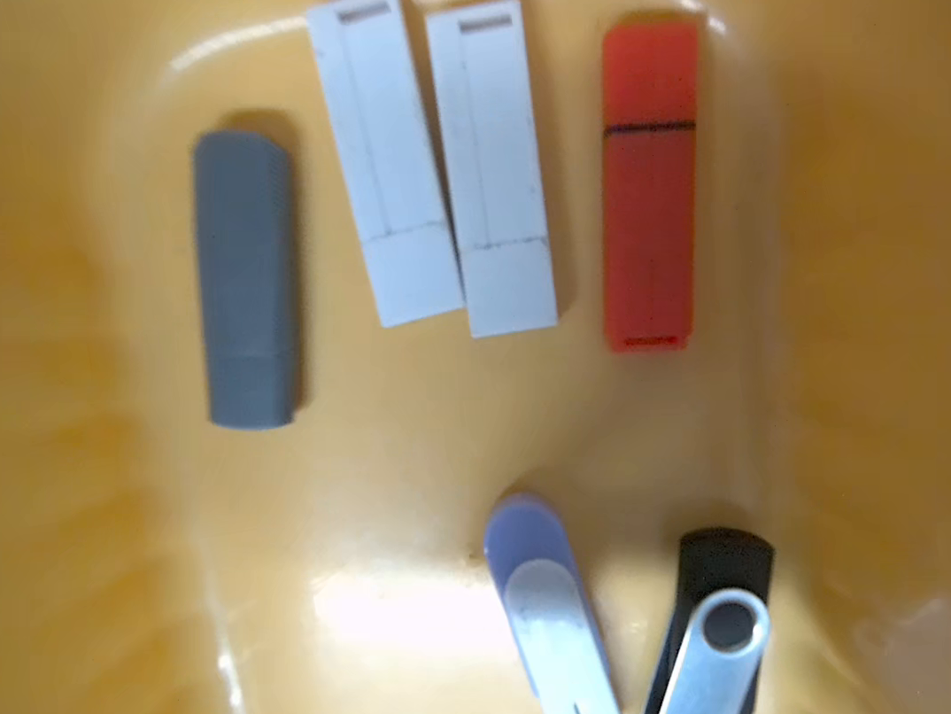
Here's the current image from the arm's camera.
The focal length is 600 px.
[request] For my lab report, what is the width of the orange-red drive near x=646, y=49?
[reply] 1.6 centimetres
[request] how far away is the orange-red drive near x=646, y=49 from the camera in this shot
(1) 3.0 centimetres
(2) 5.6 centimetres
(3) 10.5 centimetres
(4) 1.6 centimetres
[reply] (3) 10.5 centimetres
